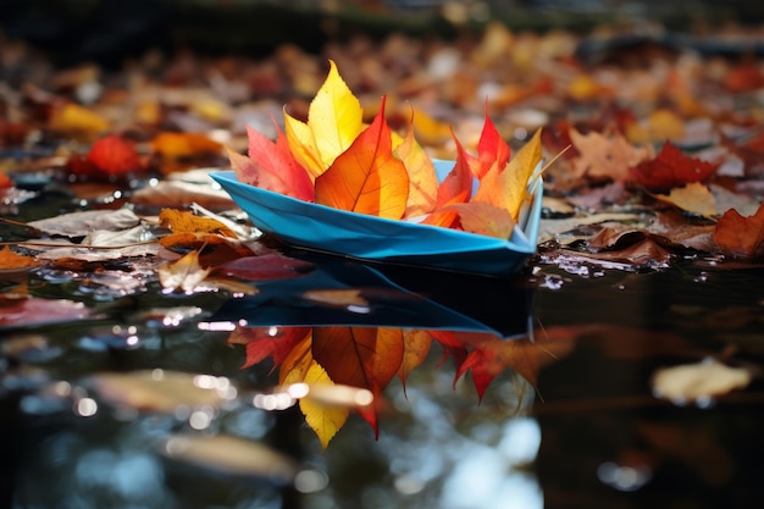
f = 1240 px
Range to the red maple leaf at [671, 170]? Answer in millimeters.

909 mm

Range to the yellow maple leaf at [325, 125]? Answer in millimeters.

707 mm

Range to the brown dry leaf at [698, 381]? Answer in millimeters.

565 mm

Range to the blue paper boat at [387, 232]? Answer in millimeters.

689 mm

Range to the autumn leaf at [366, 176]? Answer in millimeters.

676 mm

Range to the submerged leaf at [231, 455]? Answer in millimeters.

510 mm

